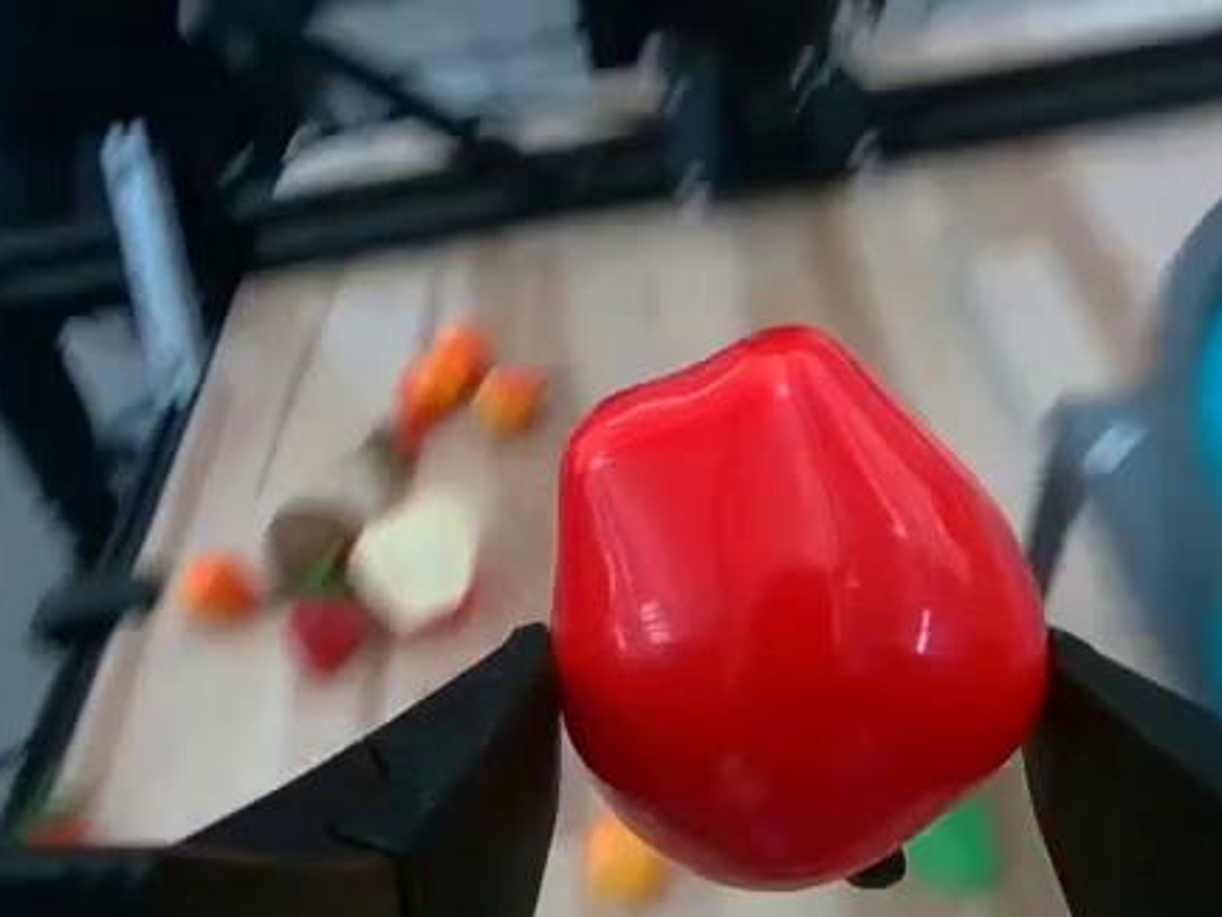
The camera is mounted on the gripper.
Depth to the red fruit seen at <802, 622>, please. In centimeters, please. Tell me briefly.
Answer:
The red fruit seen at <802, 622> has a depth from the camera of 8.3 centimetres.
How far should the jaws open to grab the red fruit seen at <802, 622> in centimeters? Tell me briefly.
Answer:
The real width of the red fruit seen at <802, 622> is roughly 4.8 centimetres.
